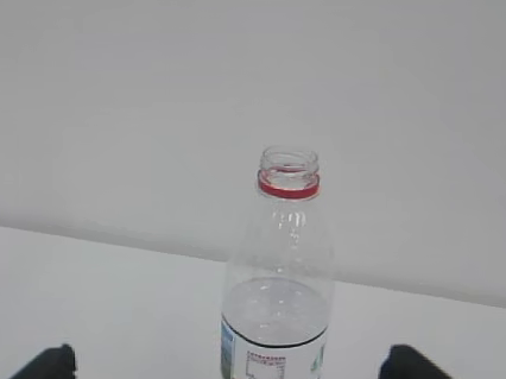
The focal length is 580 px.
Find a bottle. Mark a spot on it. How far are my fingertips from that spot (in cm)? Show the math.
Where the fingertips would meet: at (224, 369), depth ~ 12.1 cm
Bottle: at (278, 283), depth ~ 31.1 cm
Ahead = object depth - fingertip depth = 31.1 - 12.1 = 19.0 cm
Right of the fingertips ~ 2.7 cm
Down from the fingertips ~ -0.6 cm
Total distance = sqrt(ahead**2 + right**2 + down**2) = sqrt(19.0**2 + 2.7**2 + (-0.6)**2) = 19.2 cm
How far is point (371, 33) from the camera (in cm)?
46.6
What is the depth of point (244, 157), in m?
0.550
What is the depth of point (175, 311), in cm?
52.8
